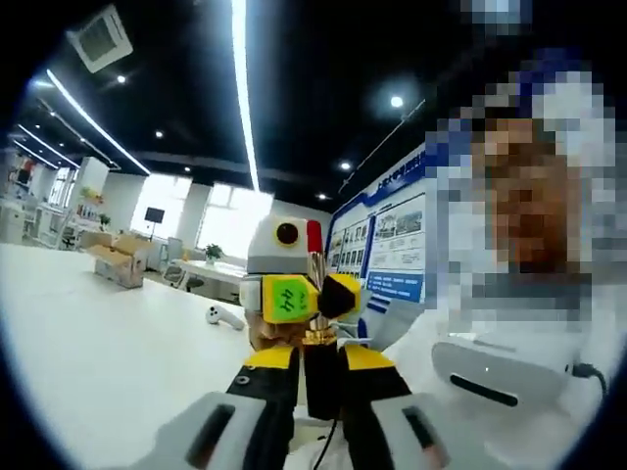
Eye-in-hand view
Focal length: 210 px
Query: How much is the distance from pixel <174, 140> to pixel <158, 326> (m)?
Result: ~4.480 m
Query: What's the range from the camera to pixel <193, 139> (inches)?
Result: ~124.6 in
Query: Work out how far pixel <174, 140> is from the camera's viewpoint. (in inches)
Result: ~122.8 in
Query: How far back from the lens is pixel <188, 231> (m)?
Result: ~4.402 m
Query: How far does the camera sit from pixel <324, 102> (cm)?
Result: ~221.5 cm
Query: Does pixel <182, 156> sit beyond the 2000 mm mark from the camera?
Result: Yes
